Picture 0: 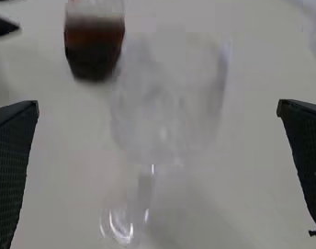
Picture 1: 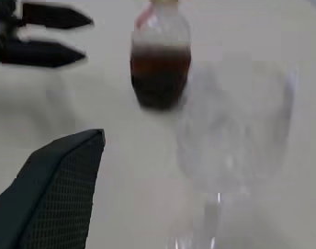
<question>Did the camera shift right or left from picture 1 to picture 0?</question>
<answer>Right.</answer>
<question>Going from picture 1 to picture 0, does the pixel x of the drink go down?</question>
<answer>Yes.</answer>
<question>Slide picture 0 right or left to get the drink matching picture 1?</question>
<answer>Right.</answer>
